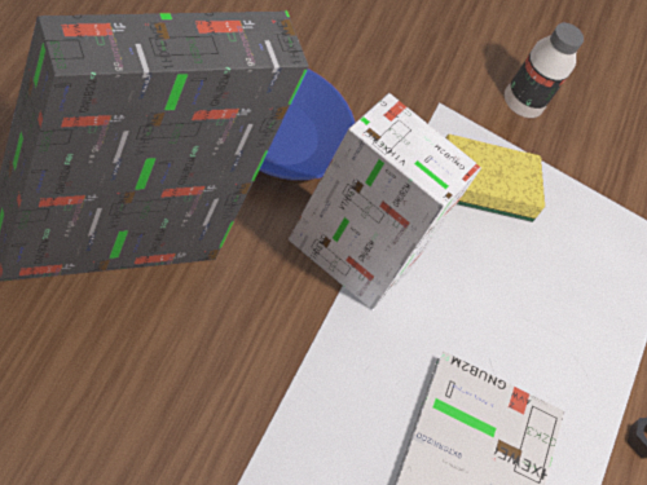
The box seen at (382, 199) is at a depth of 1131 millimetres.
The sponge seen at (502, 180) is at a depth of 1322 millimetres.
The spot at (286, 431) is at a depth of 1121 millimetres.
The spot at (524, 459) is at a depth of 1166 millimetres.
